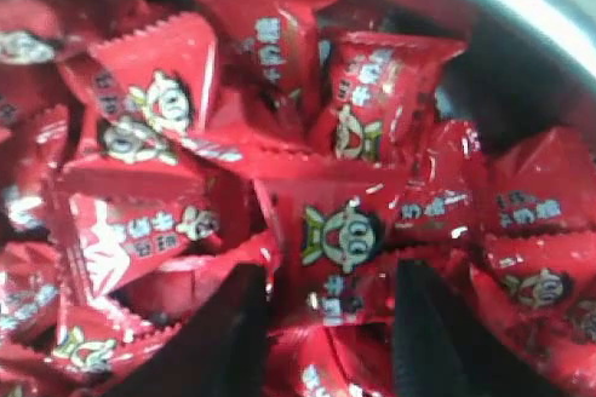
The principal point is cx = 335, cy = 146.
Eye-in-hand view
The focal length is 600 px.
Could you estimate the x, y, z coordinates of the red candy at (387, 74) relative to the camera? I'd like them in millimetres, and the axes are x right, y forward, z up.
(10, 118, 14)
